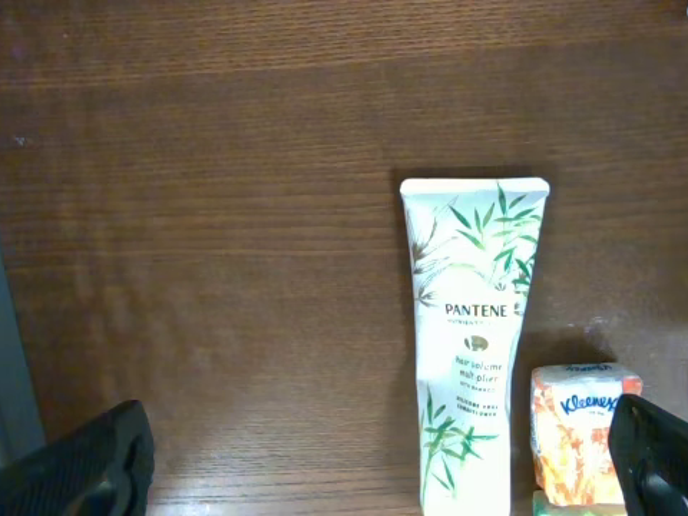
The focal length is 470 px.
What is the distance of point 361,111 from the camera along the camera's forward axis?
0.837 feet

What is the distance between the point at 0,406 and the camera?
0.29m

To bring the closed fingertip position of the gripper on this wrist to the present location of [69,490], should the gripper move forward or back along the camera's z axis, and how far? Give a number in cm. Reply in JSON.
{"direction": "back", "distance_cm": 2.0}

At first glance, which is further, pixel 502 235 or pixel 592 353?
pixel 592 353

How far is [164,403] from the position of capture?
0.31 metres

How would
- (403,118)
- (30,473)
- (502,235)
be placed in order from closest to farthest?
1. (30,473)
2. (502,235)
3. (403,118)

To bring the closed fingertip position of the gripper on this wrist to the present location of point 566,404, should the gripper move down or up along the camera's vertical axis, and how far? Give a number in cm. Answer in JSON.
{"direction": "down", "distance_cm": 4.4}

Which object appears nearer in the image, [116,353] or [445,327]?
[445,327]

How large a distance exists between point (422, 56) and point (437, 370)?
16.8 cm

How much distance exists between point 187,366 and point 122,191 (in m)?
0.11

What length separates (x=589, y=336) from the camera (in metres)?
0.25

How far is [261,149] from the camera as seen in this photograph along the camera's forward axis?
268mm

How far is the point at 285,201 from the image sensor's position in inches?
10.65

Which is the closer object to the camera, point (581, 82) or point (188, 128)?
point (581, 82)

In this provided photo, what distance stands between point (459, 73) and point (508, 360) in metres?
0.15

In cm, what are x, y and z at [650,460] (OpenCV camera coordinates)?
(5.4, 3.6, 7.7)

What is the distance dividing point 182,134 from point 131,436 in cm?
21.6

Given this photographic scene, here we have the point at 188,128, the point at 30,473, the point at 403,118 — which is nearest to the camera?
the point at 30,473

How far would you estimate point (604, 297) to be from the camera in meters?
0.25

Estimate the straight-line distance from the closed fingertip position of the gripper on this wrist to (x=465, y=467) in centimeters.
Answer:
16.6

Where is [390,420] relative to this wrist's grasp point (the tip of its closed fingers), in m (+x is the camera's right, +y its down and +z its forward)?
(0.022, 0.066, 0.188)

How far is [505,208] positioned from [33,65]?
0.28 m

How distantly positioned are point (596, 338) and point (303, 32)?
23.7 centimetres

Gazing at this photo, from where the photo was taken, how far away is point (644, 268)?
0.24 m

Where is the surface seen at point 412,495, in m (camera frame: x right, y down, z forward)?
(0.043, 0.149, 0.289)

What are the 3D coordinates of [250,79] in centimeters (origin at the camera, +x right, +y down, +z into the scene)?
(-5.1, -9.9, 26.2)

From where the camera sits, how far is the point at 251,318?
0.29 m
